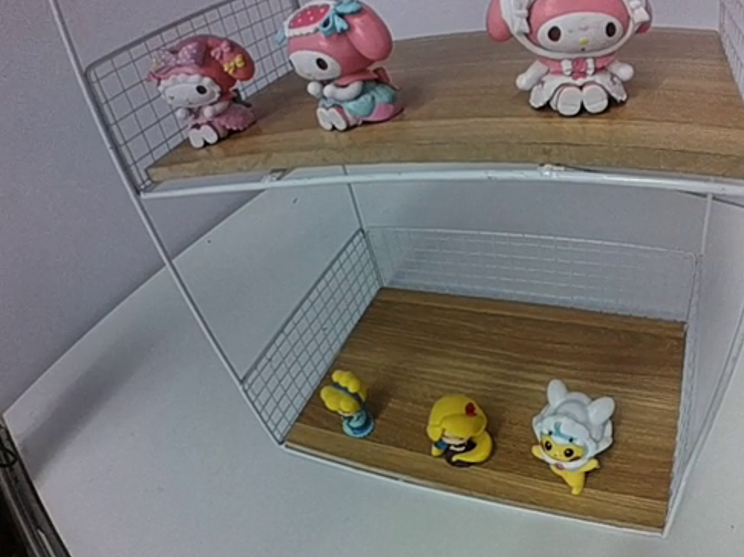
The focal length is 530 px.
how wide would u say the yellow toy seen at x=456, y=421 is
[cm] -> Something like 3.7 cm.
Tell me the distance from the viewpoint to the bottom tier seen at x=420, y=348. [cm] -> Somewhere near 44.9 cm.
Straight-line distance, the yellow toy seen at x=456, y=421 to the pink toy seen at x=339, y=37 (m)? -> I'd say 0.228 m.
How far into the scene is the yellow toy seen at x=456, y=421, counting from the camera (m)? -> Roughly 0.323 m from the viewpoint.
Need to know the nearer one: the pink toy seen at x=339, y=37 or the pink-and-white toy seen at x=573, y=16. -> the pink-and-white toy
